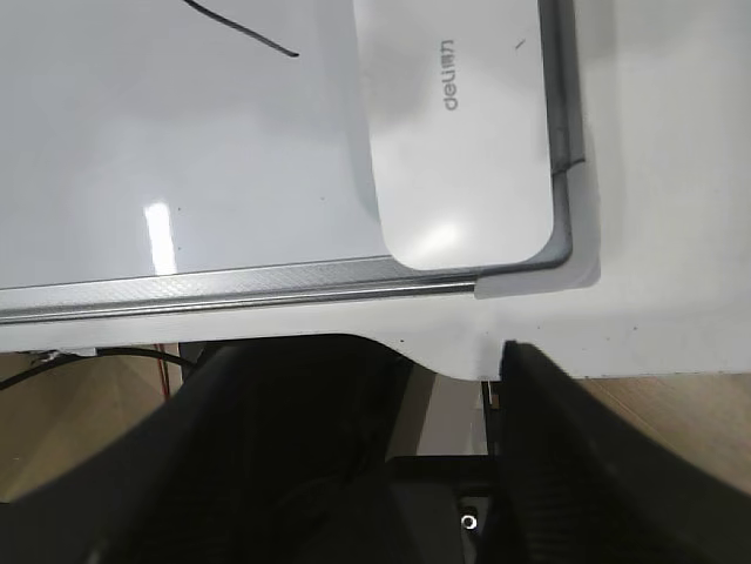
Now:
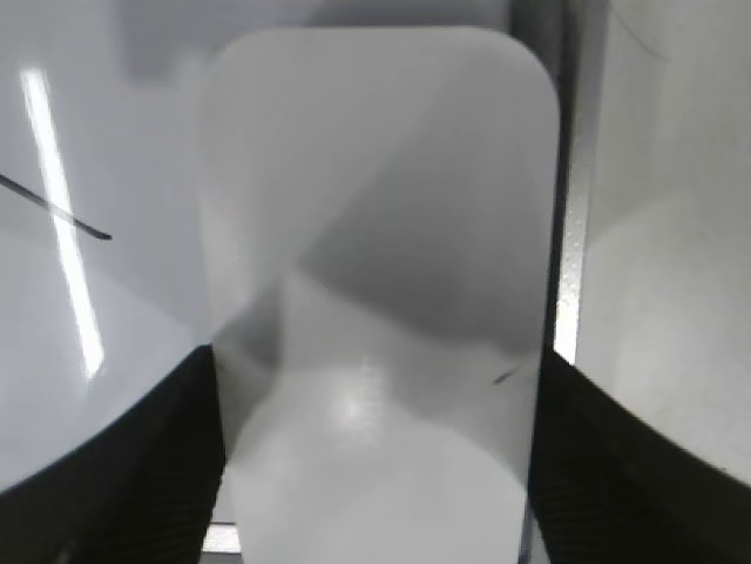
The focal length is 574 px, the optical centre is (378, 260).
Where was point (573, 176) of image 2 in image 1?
out of view
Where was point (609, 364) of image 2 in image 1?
[615, 113]
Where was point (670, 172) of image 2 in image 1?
out of view
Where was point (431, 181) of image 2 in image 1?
out of view
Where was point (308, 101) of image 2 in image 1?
out of view
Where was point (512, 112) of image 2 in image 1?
out of view
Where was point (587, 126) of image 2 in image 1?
out of view
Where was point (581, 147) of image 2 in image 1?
out of view
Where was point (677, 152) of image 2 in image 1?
out of view
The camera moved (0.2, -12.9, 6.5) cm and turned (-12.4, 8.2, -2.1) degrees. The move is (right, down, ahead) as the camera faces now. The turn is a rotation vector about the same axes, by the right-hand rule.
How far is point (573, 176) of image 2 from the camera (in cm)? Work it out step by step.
In image 1: out of view, so can't triangulate
Depth by eye ≈ 13.2 cm
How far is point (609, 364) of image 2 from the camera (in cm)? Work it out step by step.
In image 1: (615, 113)
Lens distortion: small
With the camera's turn undone = (615, 113) rotated by (12.4, -8.2, 2.1) degrees = (546, -10)
Parallax in y = -10 - 364 = -374 px
Pixels from centre = -10 - 260 = -270 px
Depth = (focal length · move down - pixels from centre · move ahead) / parallax = (574 · (-12.9) - (-270) · 6.5) / (-374) = (-7404.6 - (-1755)) / (-374) = -5649.6 / (-374) = 15.1 cm
